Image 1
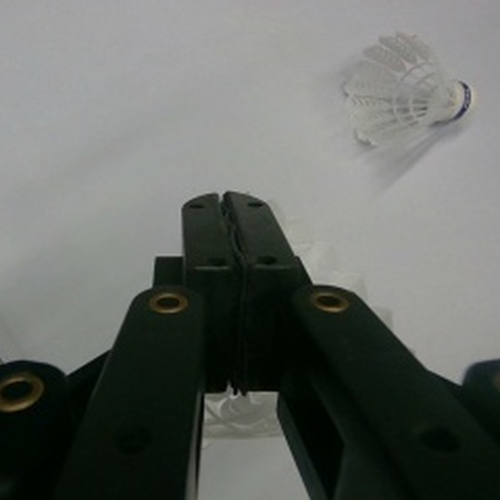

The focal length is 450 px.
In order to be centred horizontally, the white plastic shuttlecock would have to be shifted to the left.
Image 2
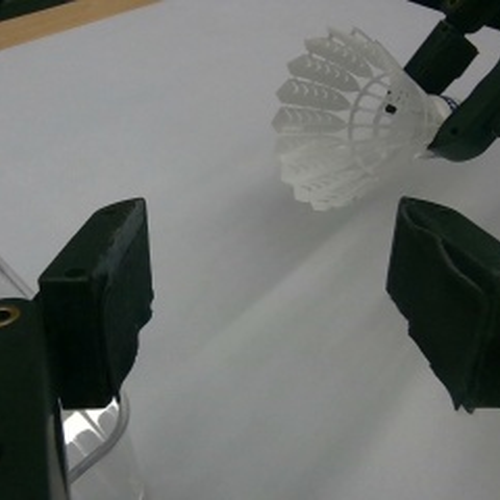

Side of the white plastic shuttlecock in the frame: right.
